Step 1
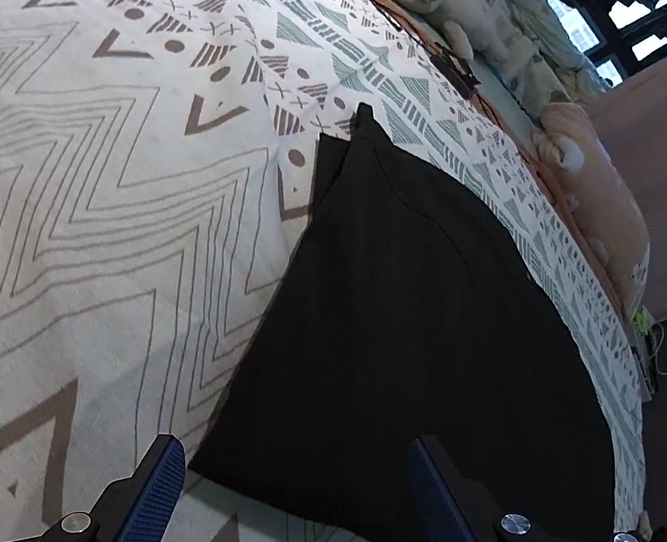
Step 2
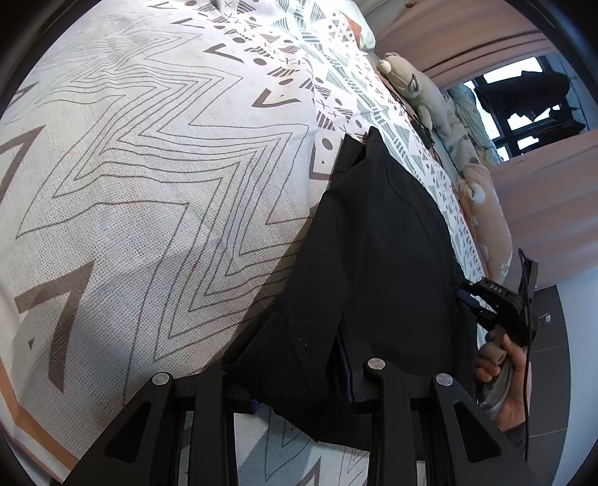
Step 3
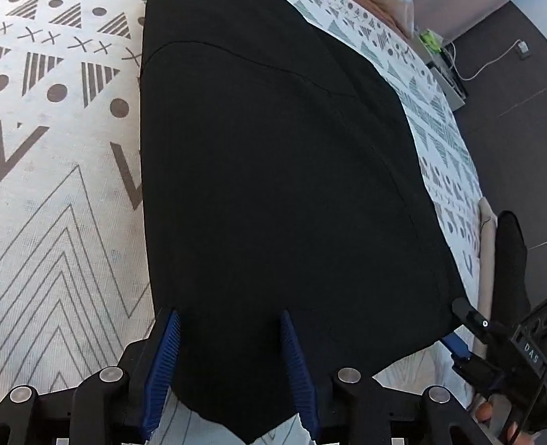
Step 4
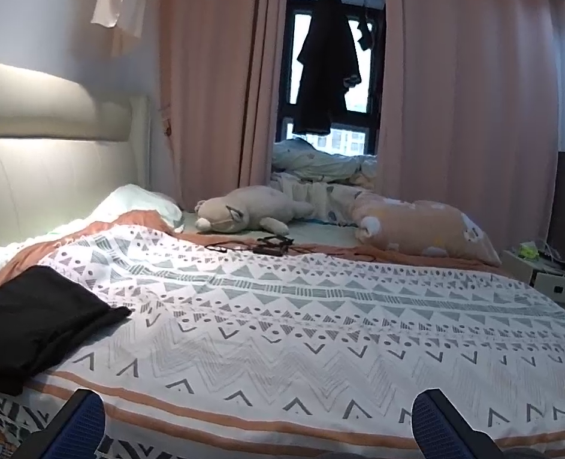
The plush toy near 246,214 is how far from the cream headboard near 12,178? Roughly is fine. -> The distance is about 97 cm.
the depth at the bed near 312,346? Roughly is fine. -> 62 cm.
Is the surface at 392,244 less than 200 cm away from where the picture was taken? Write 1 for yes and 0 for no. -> 1
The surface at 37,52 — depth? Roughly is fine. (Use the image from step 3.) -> 15 cm from the camera.
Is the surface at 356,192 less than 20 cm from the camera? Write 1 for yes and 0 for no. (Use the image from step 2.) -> 1
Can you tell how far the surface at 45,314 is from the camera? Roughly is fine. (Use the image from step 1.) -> 11 cm, roughly.
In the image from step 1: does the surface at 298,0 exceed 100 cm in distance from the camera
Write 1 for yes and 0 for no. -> 0
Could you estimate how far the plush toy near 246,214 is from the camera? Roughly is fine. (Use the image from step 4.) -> 160 cm, roughly.
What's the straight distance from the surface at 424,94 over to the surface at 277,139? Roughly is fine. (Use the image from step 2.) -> Around 108 cm.
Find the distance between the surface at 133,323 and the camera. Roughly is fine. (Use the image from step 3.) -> About 14 cm.
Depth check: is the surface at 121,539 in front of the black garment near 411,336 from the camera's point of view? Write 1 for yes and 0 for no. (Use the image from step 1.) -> 1
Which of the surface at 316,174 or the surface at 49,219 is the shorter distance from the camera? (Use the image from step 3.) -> The surface at 49,219 is closer.
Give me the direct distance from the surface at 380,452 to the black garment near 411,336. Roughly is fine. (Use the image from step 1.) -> Close to 8 cm.
